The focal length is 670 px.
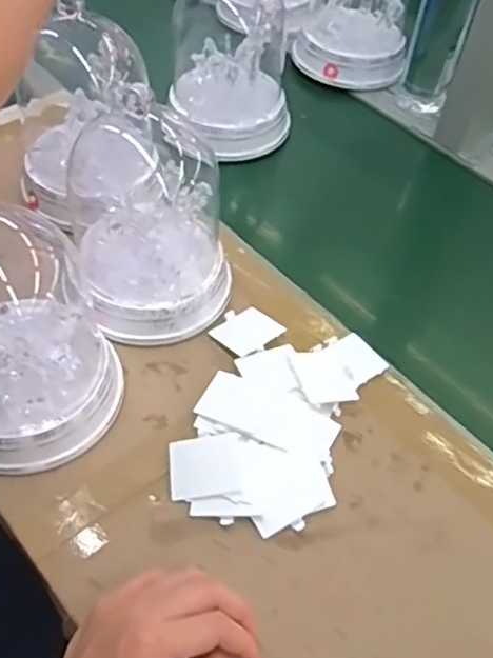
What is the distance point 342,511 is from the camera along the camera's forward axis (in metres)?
0.517

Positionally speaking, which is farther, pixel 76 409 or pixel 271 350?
pixel 271 350

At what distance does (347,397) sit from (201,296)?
0.156m

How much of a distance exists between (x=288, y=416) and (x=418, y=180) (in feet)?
1.755

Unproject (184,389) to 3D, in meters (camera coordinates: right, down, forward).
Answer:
(-0.054, 0.053, 0.582)

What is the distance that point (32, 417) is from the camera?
0.507 m

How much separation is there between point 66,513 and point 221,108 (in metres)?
0.506

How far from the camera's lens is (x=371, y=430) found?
22.27 inches

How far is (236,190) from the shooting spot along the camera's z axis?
0.850m

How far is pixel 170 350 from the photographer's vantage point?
1.991 feet

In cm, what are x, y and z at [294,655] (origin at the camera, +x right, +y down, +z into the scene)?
(3.3, 22.2, 45.0)

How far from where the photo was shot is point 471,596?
1.601 feet

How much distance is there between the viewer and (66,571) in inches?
18.81

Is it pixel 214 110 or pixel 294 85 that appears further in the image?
pixel 294 85

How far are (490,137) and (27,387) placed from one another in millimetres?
650

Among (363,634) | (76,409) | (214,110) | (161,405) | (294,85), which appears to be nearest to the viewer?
(363,634)

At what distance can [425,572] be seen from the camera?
493 mm

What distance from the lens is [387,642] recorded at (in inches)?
18.12

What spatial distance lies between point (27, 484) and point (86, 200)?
0.295m

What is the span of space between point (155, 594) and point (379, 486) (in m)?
0.204

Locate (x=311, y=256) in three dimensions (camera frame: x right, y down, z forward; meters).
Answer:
(0.102, -0.115, 1.059)

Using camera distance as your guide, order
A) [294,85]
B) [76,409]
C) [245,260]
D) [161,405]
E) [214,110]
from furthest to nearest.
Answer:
[294,85] > [214,110] > [245,260] > [161,405] > [76,409]

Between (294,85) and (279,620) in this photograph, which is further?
(294,85)
